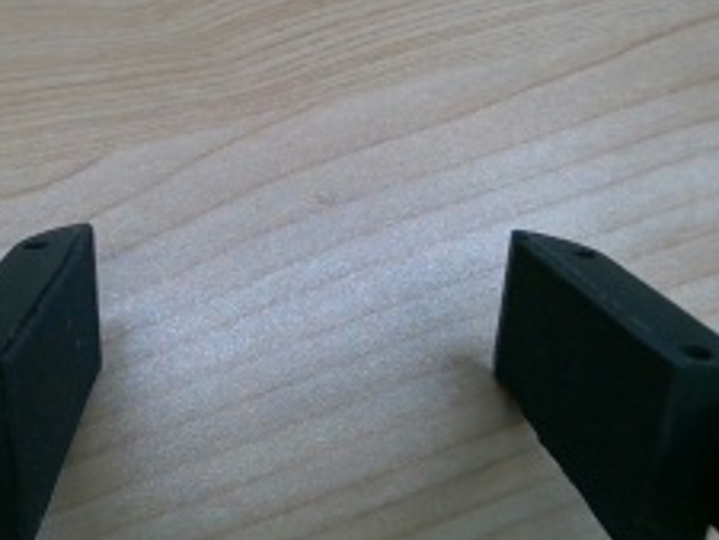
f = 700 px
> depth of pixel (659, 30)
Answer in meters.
0.160 metres
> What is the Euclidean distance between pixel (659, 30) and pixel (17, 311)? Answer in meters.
0.147 metres
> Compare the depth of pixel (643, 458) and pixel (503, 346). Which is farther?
pixel (503, 346)
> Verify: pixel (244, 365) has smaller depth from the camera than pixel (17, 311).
no
